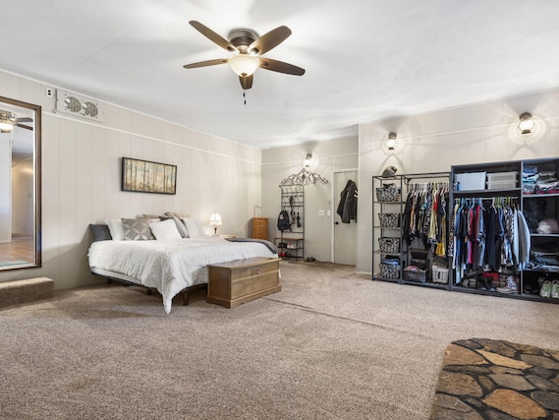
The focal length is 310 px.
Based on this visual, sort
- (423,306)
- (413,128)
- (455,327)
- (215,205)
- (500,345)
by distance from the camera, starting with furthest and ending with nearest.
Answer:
(215,205) → (413,128) → (423,306) → (455,327) → (500,345)

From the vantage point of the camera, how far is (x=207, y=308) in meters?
3.41

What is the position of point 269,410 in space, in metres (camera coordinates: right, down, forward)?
(-0.05, 1.08, 1.68)

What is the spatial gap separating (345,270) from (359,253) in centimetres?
51

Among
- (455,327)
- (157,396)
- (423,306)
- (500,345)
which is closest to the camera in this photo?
(157,396)

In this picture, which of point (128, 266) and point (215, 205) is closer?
point (128, 266)

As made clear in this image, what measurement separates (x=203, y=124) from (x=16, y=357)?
446cm

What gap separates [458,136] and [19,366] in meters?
5.55

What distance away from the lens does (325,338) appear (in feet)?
8.66

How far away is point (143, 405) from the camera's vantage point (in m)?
1.70

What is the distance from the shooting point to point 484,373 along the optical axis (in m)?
1.77

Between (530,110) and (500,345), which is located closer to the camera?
(500,345)

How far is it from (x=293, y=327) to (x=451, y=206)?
2.89 m

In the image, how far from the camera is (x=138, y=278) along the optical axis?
11.7 feet

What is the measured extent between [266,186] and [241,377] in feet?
19.4

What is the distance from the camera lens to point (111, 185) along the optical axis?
4.76m

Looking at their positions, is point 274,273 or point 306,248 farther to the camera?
point 306,248

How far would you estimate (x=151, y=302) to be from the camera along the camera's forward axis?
11.9 feet

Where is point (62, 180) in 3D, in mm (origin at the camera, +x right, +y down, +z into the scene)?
(-2979, -404, 4216)

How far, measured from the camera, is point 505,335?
8.94 feet

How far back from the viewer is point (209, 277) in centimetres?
363

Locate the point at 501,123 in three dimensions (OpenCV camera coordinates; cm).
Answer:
(309, -120, 435)

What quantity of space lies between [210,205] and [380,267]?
11.6 feet
